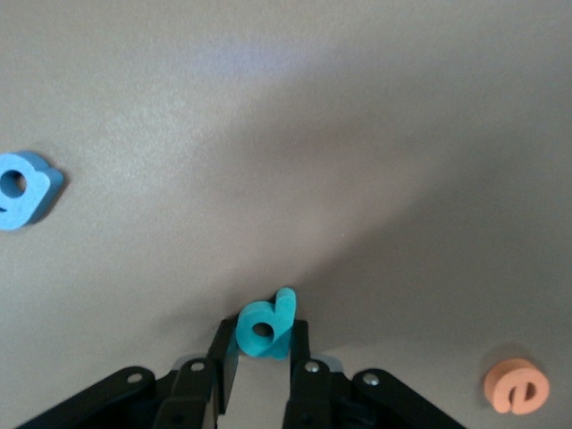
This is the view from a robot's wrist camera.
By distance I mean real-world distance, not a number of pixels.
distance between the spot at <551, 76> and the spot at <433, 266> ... 3.5in
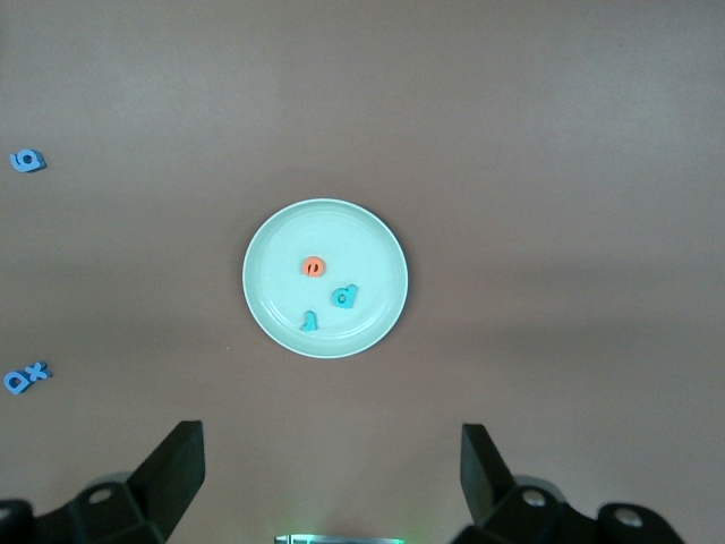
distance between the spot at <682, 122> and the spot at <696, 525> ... 21.7in
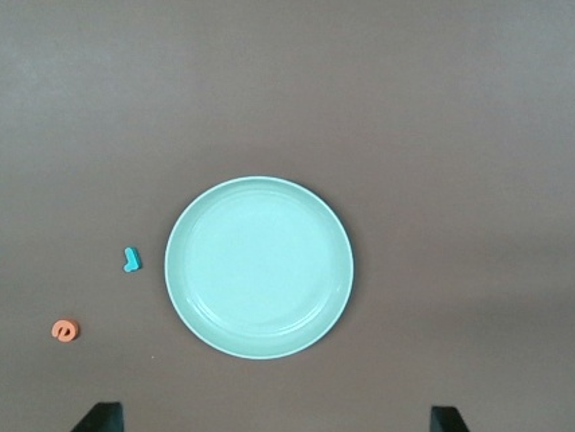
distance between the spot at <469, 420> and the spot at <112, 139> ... 20.2in
